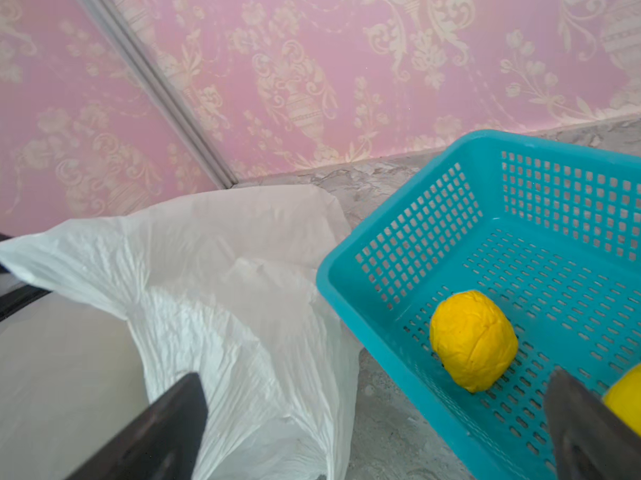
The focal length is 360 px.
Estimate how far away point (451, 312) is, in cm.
31.2
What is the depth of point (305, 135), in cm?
76.9
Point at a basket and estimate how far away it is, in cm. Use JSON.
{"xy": [624, 255], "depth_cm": 33.7}
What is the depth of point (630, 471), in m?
0.064
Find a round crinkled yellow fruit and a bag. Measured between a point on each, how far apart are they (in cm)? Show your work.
Round crinkled yellow fruit: at (472, 338), depth ≈ 29.3 cm
Bag: at (201, 268), depth ≈ 26.9 cm
Difference across the image ≈ 22.0 cm
Depth difference = 29.3 − 26.9 = 2.4 cm
Distance = √(difference across the image² + depth difference²) = √(22.0² + 2.4²) = 22.1 cm
